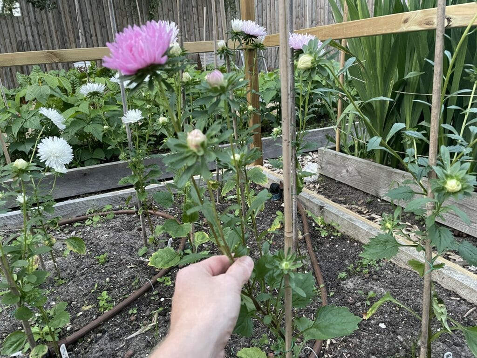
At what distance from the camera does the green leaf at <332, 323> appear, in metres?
0.757 metres.
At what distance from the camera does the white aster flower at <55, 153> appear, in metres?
1.046 metres.
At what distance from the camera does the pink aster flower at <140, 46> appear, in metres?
0.504 metres.
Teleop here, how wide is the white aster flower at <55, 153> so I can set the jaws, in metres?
0.073 metres.
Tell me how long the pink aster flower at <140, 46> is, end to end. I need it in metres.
0.090 metres.
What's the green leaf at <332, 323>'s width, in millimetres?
54 millimetres.
